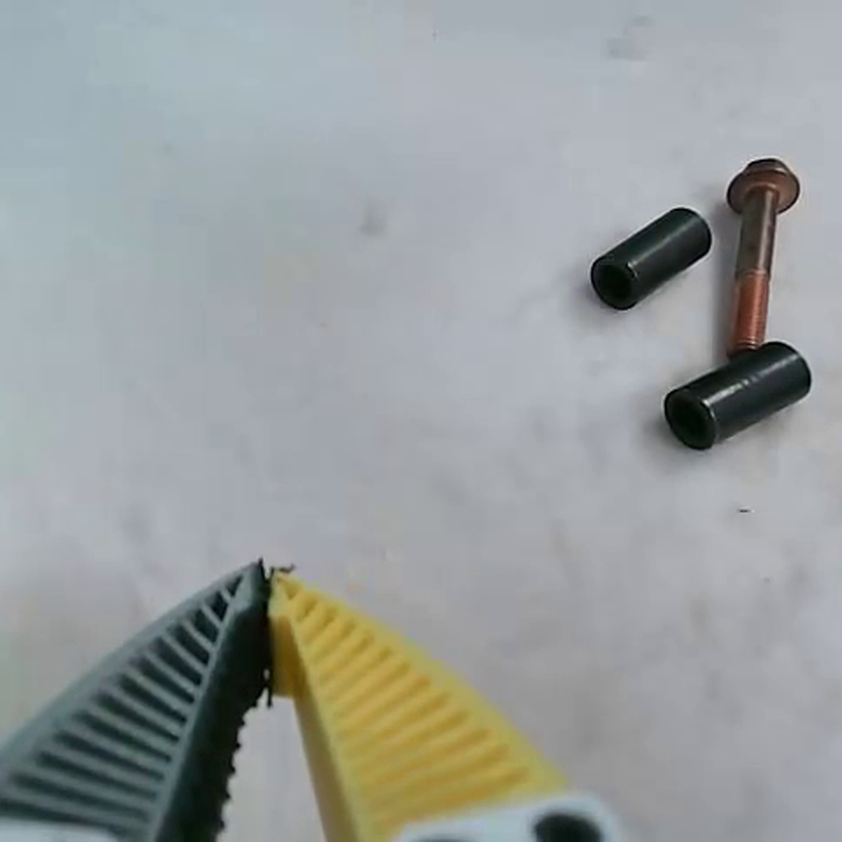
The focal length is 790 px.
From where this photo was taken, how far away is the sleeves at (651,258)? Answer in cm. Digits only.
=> 22.7
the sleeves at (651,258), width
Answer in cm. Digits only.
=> 1.7
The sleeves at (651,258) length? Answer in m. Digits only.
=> 0.037
